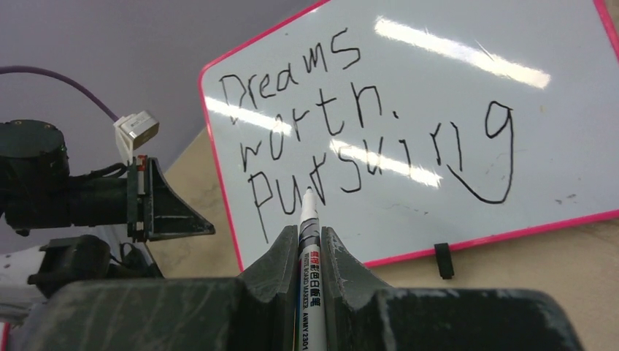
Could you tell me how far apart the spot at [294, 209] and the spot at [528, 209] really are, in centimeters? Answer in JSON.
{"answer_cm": 23.0}
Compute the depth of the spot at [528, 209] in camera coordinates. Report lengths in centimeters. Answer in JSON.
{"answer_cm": 27.6}
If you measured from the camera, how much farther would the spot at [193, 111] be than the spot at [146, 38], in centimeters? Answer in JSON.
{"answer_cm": 11.5}
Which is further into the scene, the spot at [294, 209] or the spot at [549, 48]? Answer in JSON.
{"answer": "spot at [294, 209]"}
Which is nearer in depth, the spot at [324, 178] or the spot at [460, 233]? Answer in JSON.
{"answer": "spot at [460, 233]"}
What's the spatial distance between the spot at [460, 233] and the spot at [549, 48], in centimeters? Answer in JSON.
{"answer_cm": 17.7}
